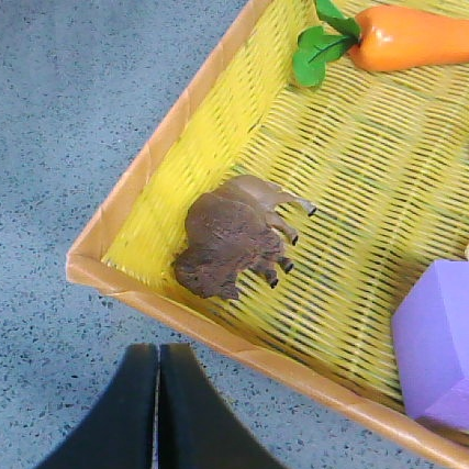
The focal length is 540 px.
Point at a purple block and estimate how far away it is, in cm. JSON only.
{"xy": [458, 346], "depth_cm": 22.9}
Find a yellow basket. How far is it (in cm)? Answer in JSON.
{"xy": [172, 121], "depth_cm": 26.9}
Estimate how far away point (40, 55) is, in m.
0.393
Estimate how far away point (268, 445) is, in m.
0.270
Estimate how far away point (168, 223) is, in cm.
27.9
